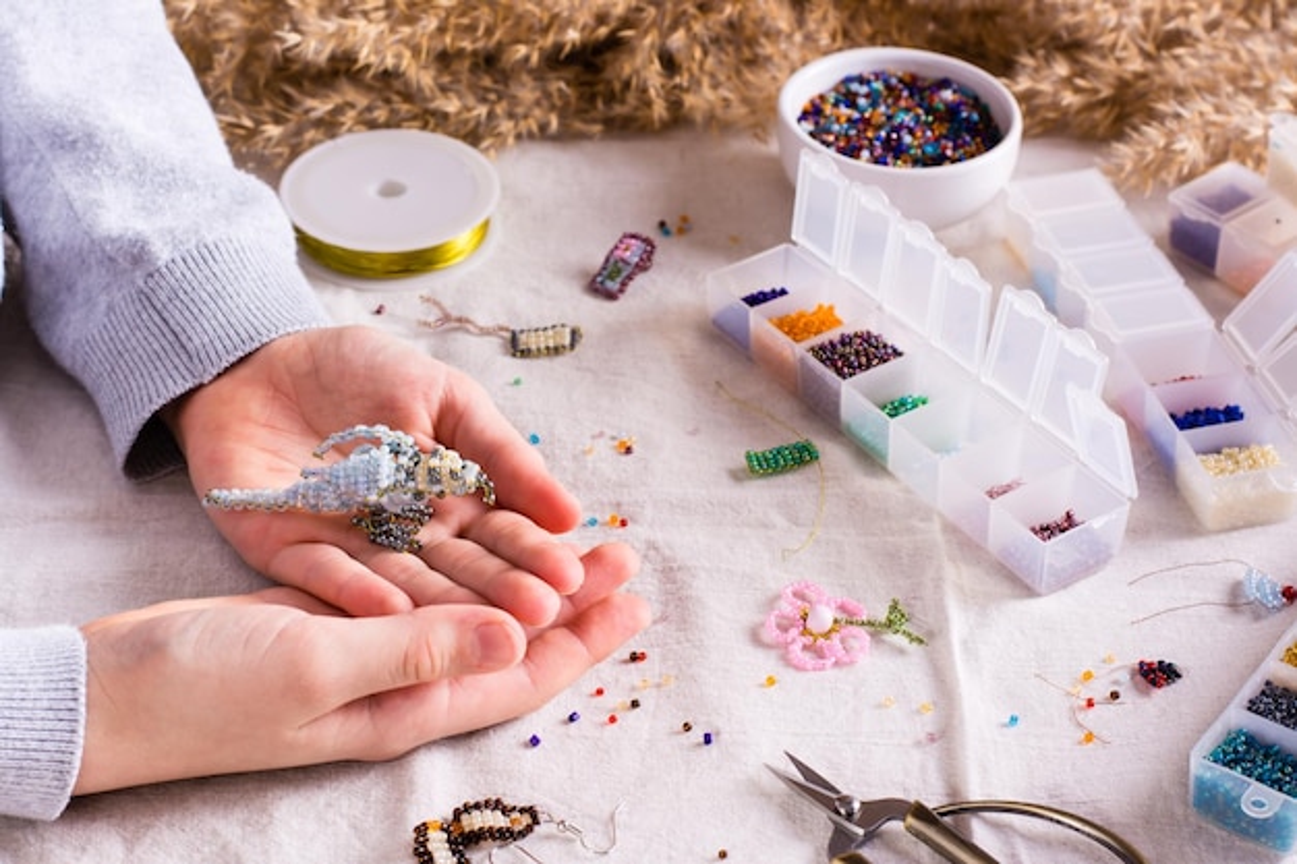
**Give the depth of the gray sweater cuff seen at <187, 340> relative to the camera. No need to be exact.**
74 cm.

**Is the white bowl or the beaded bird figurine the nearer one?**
The beaded bird figurine.

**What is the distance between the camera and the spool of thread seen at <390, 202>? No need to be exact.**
84 cm.

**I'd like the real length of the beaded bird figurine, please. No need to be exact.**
8 cm.

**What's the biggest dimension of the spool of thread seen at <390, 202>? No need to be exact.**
7 cm.

